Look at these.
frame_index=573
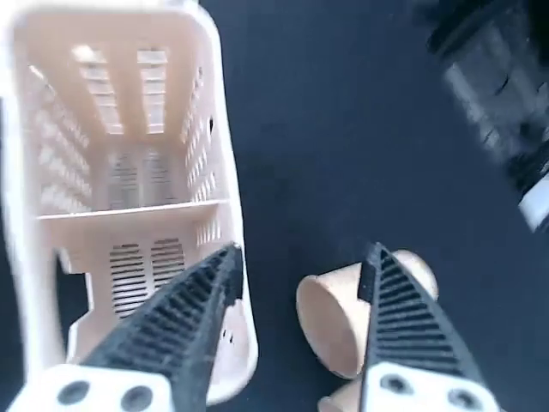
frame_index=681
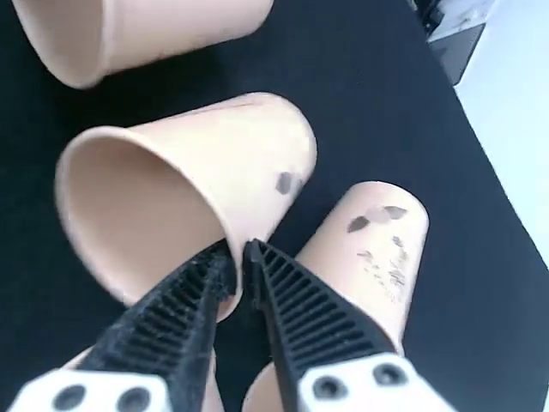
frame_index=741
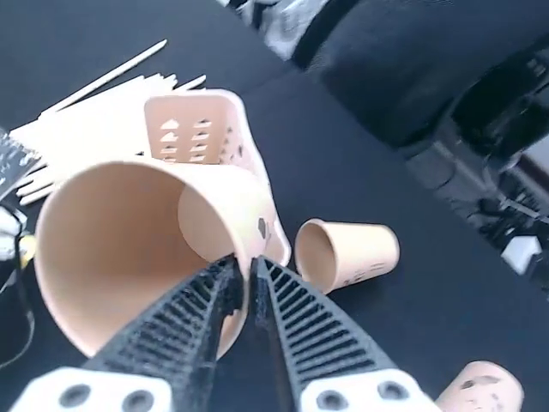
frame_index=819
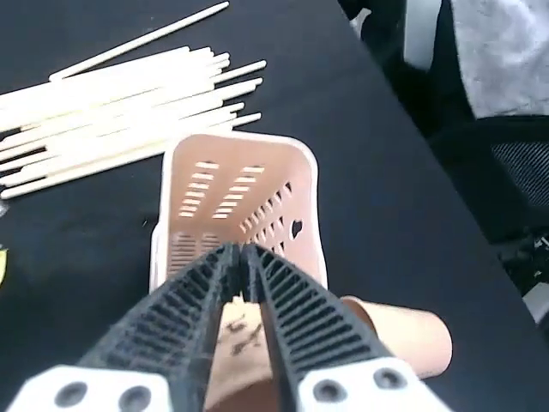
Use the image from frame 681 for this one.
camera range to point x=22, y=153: 16 centimeters
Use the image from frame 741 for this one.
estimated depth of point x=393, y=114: 53 centimeters
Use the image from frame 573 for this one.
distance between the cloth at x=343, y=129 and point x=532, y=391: 30 centimeters
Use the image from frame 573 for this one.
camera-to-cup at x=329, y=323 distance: 30 centimeters
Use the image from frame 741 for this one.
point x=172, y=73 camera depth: 48 centimeters
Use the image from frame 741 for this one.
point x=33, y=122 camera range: 41 centimeters
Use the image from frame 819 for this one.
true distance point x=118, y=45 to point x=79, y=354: 27 centimeters
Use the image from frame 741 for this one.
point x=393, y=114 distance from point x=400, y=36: 10 centimeters
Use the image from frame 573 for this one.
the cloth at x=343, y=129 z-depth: 34 centimeters
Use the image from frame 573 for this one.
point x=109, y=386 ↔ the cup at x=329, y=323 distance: 25 centimeters
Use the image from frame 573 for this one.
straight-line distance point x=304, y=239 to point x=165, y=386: 25 centimeters
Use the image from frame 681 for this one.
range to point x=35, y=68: 16 centimeters
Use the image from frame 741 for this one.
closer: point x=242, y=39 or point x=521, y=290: point x=521, y=290
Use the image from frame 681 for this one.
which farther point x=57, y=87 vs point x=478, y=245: point x=478, y=245
